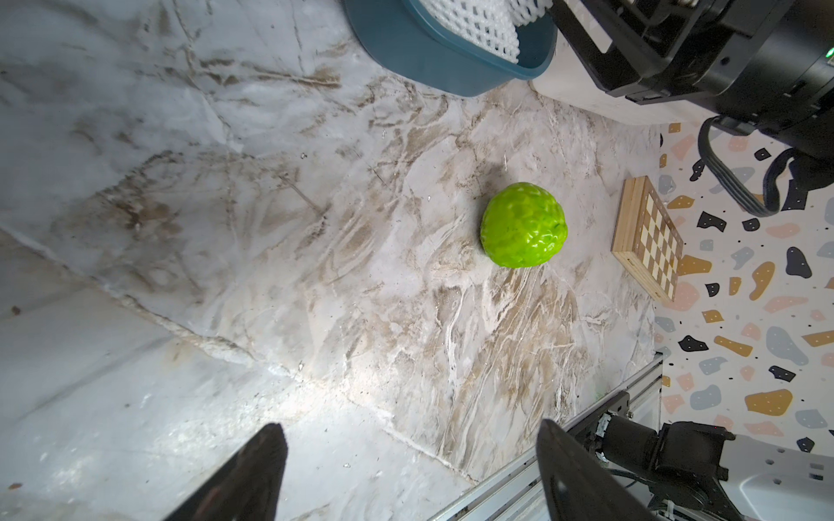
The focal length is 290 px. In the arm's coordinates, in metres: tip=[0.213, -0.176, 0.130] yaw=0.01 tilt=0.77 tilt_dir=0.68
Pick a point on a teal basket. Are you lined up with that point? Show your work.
Teal basket: at (404, 38)
Going straight down, the gripper lands at: (302, 351)
Error right in the image ≈ 0.051 m
Error up in the image ≈ 0.183 m
Image right, in the arm's axes = (cos(yaw), sin(yaw)) = (cos(0.01), sin(0.01)) = (1.000, 0.010)
Image up, in the arm's axes = (-sin(yaw), cos(yaw)) = (-0.010, 1.000)
Move = error right × image right + error up × image up = 0.051 × (1.000, 0.010) + 0.183 × (-0.010, 1.000) = (0.049, 0.184) m
Goal = tip + move = (0.213, -0.176) + (0.049, 0.184) = (0.262, 0.008) m
Distance to move = √(0.049² + 0.184²) = 0.190 m
Lined up (within 0.02 m)? 0.190 ≥ 0.02, so no
